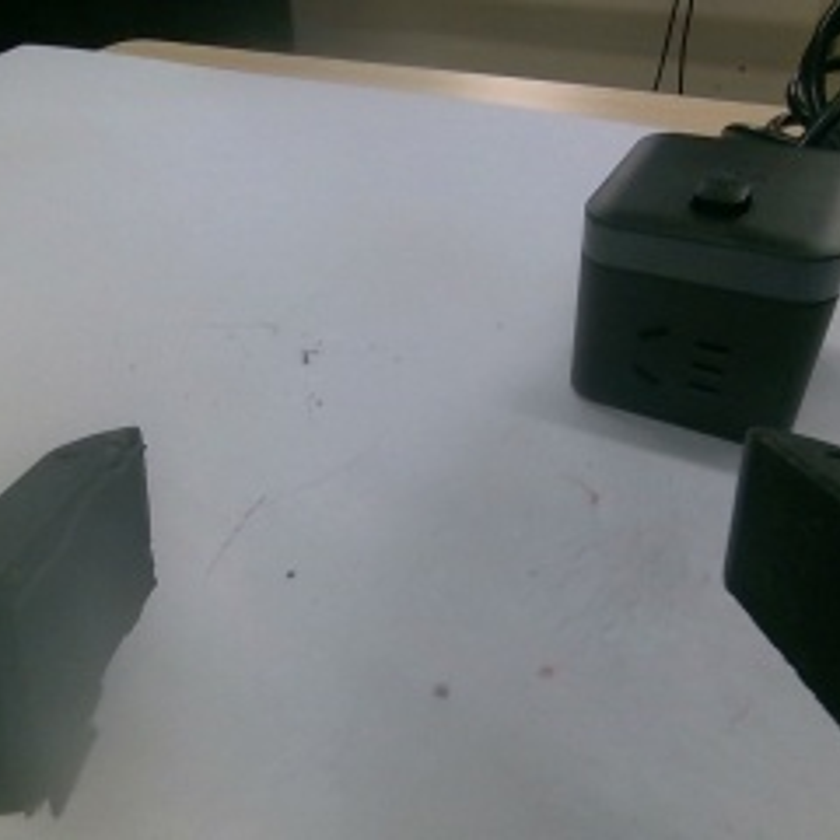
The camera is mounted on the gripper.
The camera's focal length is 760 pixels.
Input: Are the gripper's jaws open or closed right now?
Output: Open
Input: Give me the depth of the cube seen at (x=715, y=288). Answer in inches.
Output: 6.9 inches
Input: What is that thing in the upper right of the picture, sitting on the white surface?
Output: It is a black cube-shaped power outlet block with a button on top and socket slots on its side.
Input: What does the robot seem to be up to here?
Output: Unclear; possibly approaching something to grasp
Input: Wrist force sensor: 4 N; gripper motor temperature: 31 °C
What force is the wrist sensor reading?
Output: The wrist force sensor reads 4 N.
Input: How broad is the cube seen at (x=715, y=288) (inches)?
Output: 2.2 inches
